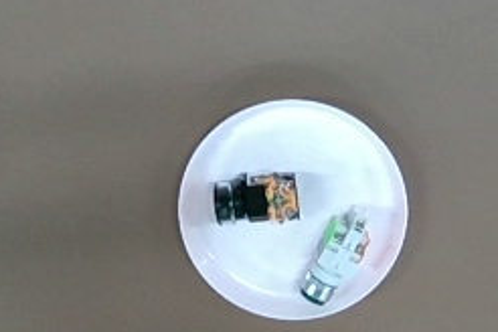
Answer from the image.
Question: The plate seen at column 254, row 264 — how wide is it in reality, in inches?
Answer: 7.3 in

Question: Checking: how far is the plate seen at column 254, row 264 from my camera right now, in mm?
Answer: 653 mm

